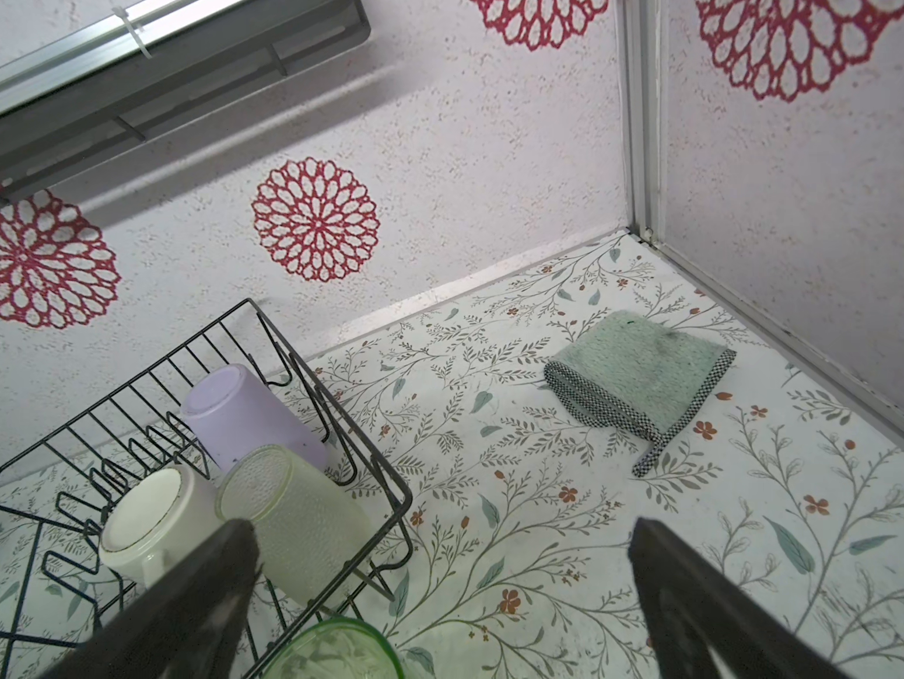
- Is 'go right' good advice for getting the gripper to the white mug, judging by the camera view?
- No
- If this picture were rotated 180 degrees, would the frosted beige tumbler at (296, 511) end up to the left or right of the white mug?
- Left
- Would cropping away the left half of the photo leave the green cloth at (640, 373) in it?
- Yes
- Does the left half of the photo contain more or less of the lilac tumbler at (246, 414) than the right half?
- More
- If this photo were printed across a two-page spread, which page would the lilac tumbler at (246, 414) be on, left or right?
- Left
